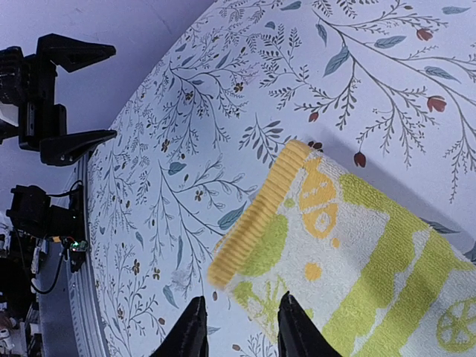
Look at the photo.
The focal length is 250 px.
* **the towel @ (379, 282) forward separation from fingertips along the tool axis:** 2.3 cm
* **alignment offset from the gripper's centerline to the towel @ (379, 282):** right: 8.0 cm; down: 2.0 cm
